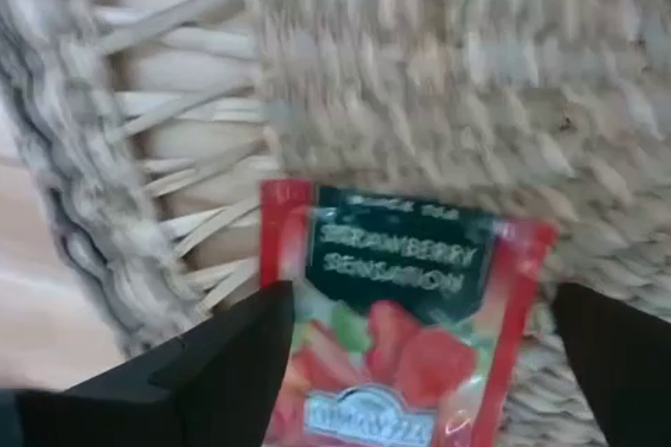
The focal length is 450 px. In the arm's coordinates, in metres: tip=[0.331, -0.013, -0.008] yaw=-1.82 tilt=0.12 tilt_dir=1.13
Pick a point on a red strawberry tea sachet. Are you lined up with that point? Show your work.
Red strawberry tea sachet: pixel (411, 269)
Spot straight below the gripper: (427, 295)
Error right in the image: about -0.003 m
Error up in the image: about 0.009 m
Image right, in the arm's axes = (cos(yaw), sin(yaw)) = (cos(-1.82), sin(-1.82)) = (-0.247, -0.969)
Image up, in the arm's axes = (-sin(yaw), cos(yaw)) = (0.969, -0.247)
Move = error right * image right + error up * image up = -0.003 * (-0.247, -0.969) + 0.009 * (0.969, -0.247) = (0.009, 0.001) m
Goal = tip + move = (0.331, -0.013) + (0.009, 0.001) = (0.340, -0.012) m
Distance to move = sqrt(0.009^2 + 0.001^2) = 0.009 m
Lined up (within 0.02 m)? 0.009 < 0.02, so yes
